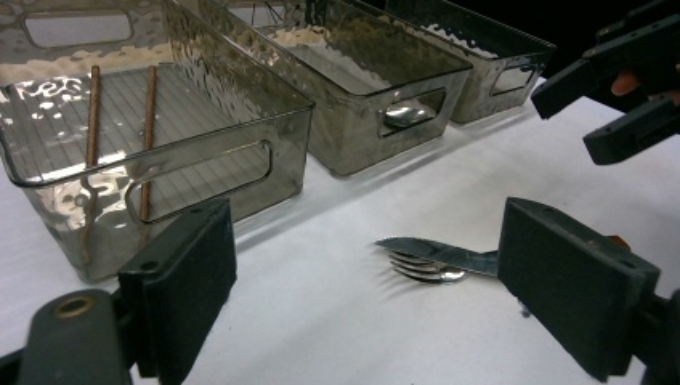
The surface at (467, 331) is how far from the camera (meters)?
0.204 m

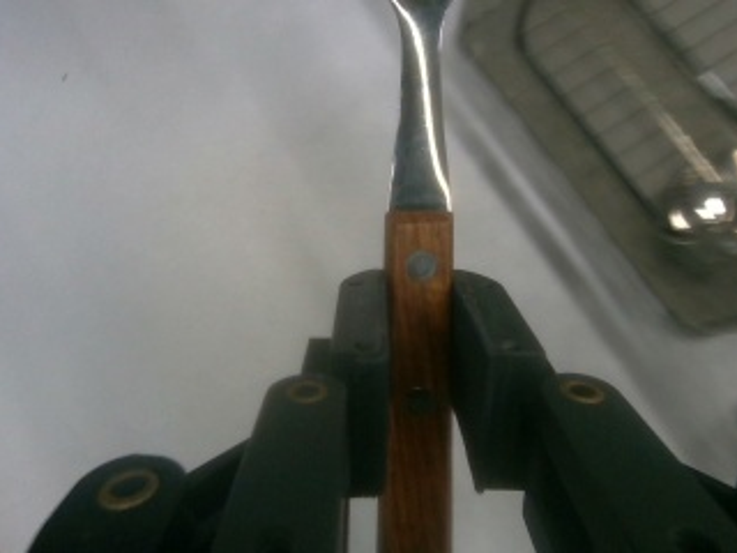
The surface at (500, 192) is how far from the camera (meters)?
0.187 m

